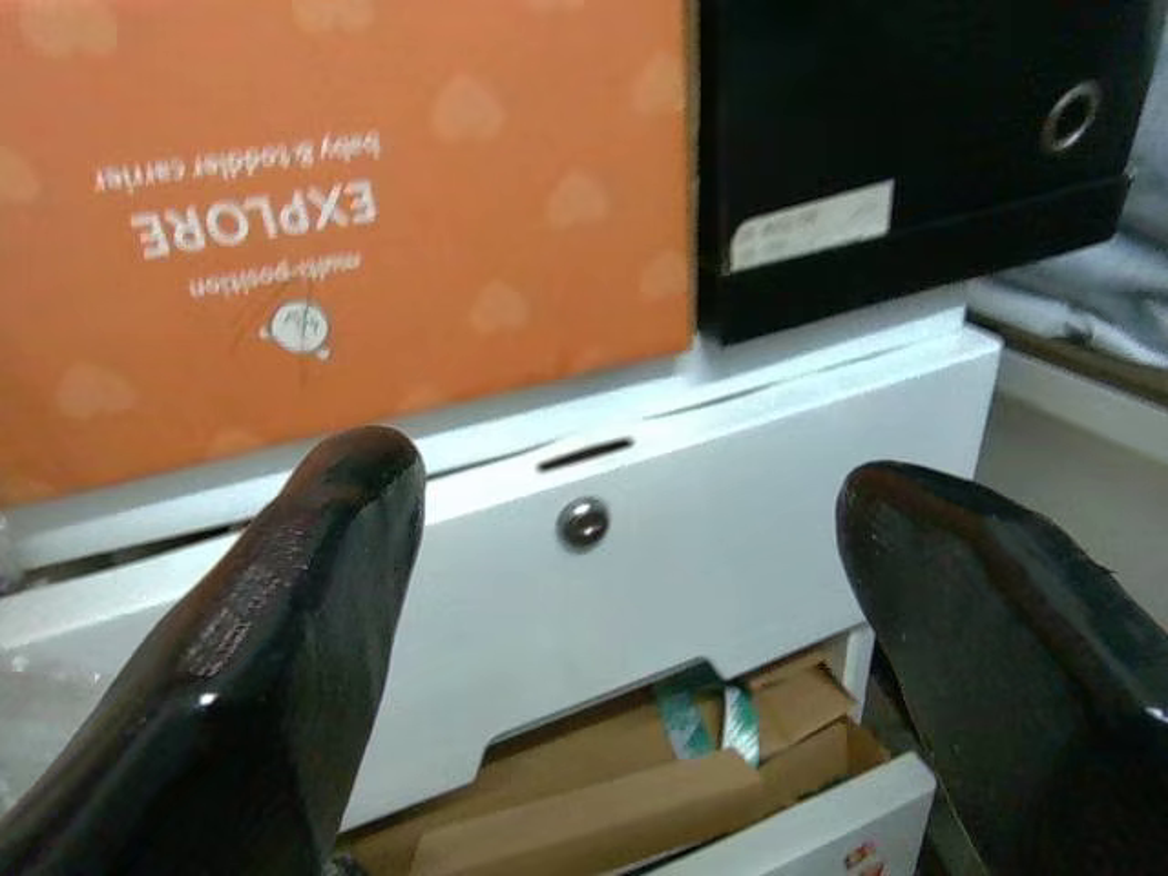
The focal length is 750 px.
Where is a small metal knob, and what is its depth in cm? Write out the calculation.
Position in the image: (584, 526)
Edge pixels: (563, 543), (603, 503)
Span in the image = √((603 - 563)² + (543 - 503)²) = 57 px
True span ≈ 2.4 cm
Distance from the camera = focal length × true span / span in the image = 750 × 2.4 / 57 = 31.6 cm
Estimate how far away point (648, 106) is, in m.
0.253
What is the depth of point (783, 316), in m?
0.308
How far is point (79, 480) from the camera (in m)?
0.253
